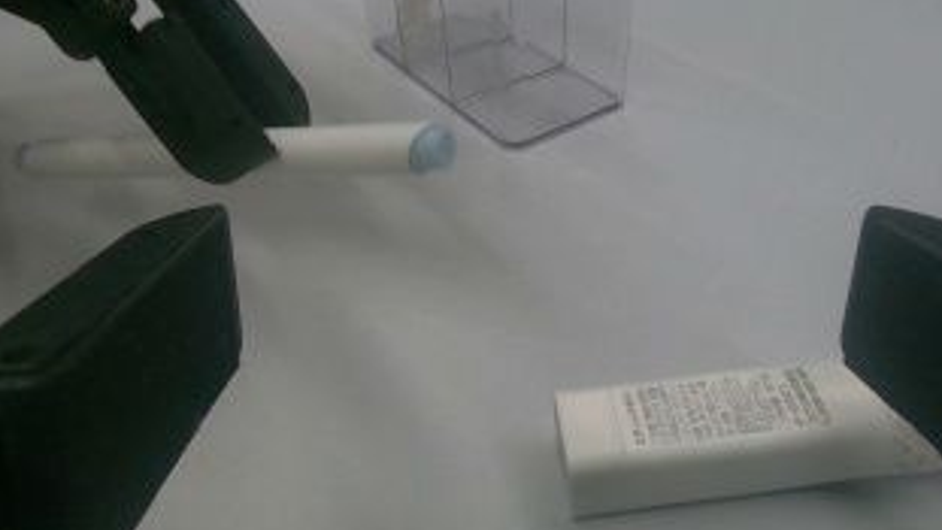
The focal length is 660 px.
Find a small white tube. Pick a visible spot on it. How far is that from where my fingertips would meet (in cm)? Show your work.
Where the fingertips would meet: at (521, 238), depth ~ 11.2 cm
Small white tube: at (770, 428), depth ~ 12.8 cm
Forward = object depth - fingertip depth = 12.8 - 11.2 = 1.6 cm
Right of the fingertips ~ 5.0 cm
Down from the fingertips ~ 3.9 cm
Straight-line distance = sqrt(forward**2 + right**2 + down**2) = sqrt(1.6**2 + 5.0**2 + 3.9**2) = 6.5 cm
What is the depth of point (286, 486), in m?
0.148
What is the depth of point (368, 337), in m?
0.181
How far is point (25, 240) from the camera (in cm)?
22.4
